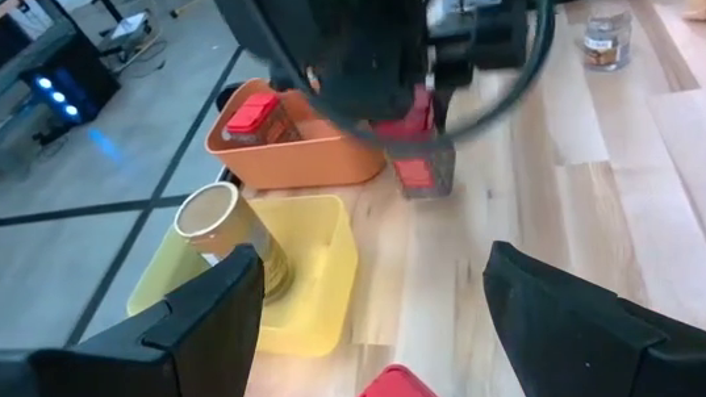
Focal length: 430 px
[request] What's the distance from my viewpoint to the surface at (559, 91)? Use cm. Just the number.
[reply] 47.2
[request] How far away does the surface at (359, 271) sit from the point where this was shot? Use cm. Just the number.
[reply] 40.1
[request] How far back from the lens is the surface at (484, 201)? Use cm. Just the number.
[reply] 40.7
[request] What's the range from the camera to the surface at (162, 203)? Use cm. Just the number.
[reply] 214.0
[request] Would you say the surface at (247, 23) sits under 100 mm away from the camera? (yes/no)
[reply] no
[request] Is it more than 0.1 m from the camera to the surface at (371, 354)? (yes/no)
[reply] yes
